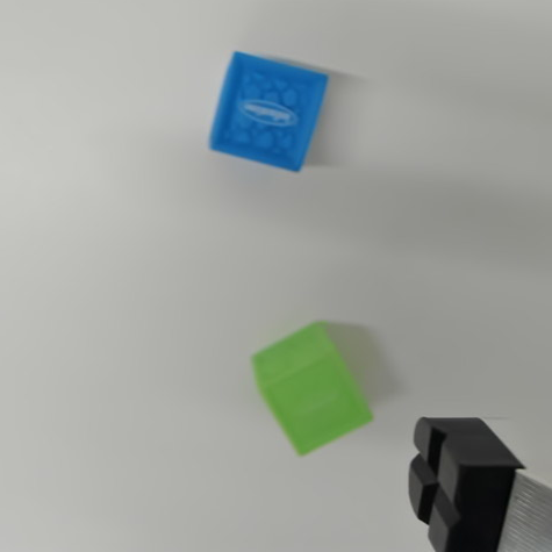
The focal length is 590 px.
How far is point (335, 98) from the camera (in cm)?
37.4
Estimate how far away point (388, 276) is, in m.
0.399
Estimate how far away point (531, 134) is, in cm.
37.6
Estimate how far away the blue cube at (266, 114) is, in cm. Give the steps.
True size ≈ 5.3 cm
Edges: (255, 159), (281, 63)
Size in the image = √((281 − 255)² + (159 − 63)²) = 99 px
Distance from the camera = focal length × true size ÷ size in the image = 590 × 5.3 ÷ 99 = 31.6 cm
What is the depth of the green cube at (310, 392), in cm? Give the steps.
True size ≈ 7.2 cm
Edges: (283, 340), (335, 439)
Size in the image = √((335 − 283)² + (439 − 340)²) = 112 px
Distance from the camera = focal length × true size ÷ size in the image = 590 × 7.2 ÷ 112 = 37.9 cm
